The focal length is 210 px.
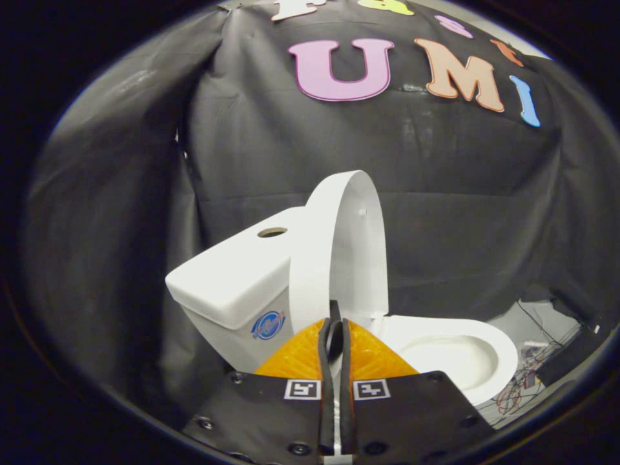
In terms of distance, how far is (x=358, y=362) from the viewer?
8.1 centimetres

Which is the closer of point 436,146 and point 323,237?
point 323,237

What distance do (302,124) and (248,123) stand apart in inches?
6.44

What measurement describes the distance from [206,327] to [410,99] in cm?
75.7

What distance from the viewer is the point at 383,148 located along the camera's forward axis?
0.541 meters

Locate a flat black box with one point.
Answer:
[568, 352]

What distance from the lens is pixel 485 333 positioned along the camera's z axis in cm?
32.9

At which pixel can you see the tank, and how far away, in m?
[232,284], 0.198 m

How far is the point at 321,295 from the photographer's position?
129mm

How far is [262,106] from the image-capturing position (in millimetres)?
513

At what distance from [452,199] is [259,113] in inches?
26.78

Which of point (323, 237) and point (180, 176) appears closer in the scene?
point (323, 237)

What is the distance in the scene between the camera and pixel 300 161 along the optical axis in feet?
1.883

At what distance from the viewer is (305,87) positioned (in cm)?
48.2

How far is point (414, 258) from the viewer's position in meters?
0.649

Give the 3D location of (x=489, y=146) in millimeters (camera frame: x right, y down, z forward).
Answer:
(590, -357, 467)

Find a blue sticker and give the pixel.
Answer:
(268, 325)

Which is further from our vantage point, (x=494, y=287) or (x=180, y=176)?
(x=494, y=287)

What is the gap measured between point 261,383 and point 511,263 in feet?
3.583

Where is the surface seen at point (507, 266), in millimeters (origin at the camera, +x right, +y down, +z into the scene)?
(880, 169, 632)
